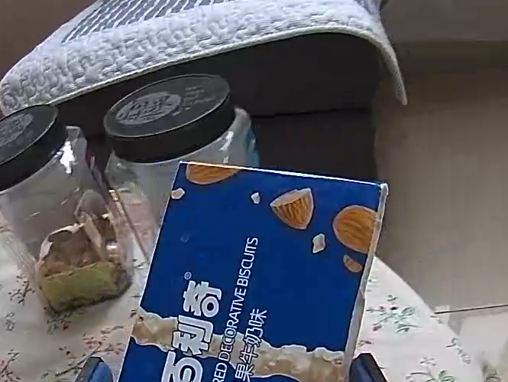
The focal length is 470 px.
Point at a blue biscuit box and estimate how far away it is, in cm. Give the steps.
Position in the image: (256, 347)
Endpoints: (135, 320), (347, 371)
Span in the image = sqrt((347 - 135)^2 + (371 - 320)^2) = 218 px
Real span ≈ 5.4 cm
Depth = focal length * real span / span in the image = 470 * 5.4 / 218 = 11.6 cm
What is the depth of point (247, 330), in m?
0.11
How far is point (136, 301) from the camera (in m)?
0.41
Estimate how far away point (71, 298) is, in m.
0.41
